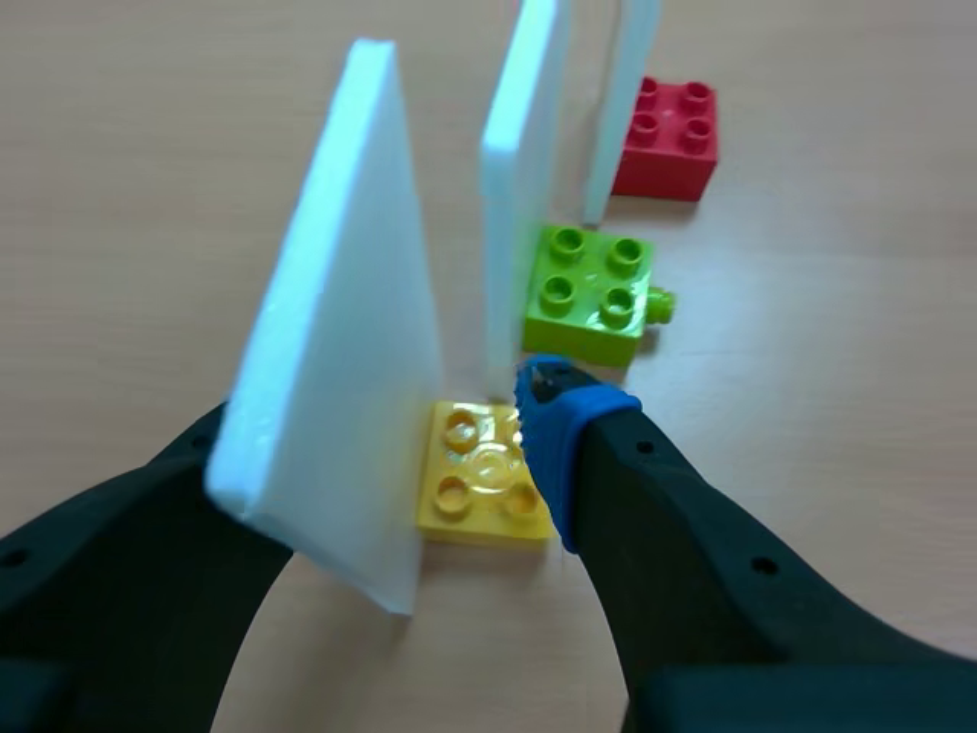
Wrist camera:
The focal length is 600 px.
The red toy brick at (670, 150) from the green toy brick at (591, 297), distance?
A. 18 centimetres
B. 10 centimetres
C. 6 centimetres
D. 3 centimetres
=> C
